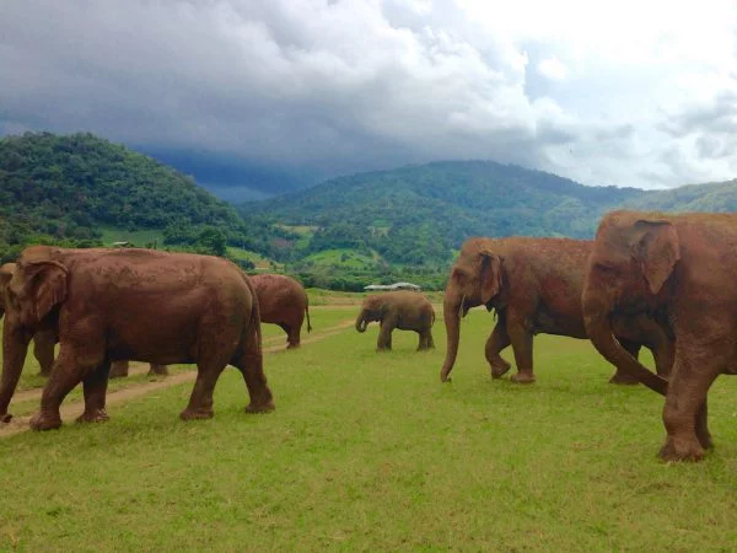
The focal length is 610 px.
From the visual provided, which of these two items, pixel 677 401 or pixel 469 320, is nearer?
pixel 677 401

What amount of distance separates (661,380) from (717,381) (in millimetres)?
6888

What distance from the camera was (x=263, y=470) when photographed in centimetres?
673

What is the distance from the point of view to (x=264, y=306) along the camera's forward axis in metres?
21.8

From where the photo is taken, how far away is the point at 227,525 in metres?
5.20

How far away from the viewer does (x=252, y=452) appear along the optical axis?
7.45 metres

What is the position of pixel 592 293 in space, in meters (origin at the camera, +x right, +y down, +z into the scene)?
(2.65, 0.20, 7.23)

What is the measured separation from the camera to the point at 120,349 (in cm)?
911

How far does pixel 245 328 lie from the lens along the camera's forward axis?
9.87 metres

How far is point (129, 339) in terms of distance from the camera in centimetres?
905

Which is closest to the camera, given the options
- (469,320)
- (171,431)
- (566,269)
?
(171,431)

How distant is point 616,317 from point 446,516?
3.66 meters

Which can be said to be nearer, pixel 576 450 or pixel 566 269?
pixel 576 450

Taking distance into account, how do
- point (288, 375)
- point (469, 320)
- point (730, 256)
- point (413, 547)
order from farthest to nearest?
point (469, 320)
point (288, 375)
point (730, 256)
point (413, 547)

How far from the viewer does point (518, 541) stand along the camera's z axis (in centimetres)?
475

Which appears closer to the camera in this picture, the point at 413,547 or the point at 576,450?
the point at 413,547

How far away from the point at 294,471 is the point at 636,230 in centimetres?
471

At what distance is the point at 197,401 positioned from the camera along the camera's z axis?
950cm

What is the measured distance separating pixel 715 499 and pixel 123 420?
8.07 meters

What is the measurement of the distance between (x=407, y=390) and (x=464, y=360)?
21.9ft

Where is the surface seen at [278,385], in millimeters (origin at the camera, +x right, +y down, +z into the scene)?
(-1929, 2322, 13055)

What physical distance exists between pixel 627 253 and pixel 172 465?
5.75 meters

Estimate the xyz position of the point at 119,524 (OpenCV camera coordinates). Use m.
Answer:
(-2.15, 2.14, 5.28)
